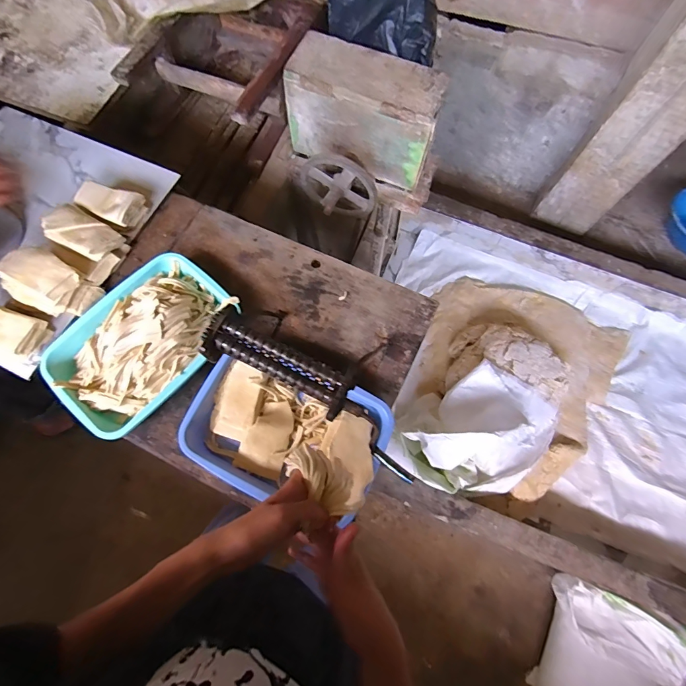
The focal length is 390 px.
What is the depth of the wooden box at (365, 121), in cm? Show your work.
Edges: (283, 84), (433, 133)
Actual size ~ 38.2 cm
Size in pixels = sqrt((433 - 283)**2 + (133 - 84)**2) = 158 px
Distance from the camera = focal length * actual size / size in pixels = 390 * 38.2 / 158 = 94.3 cm
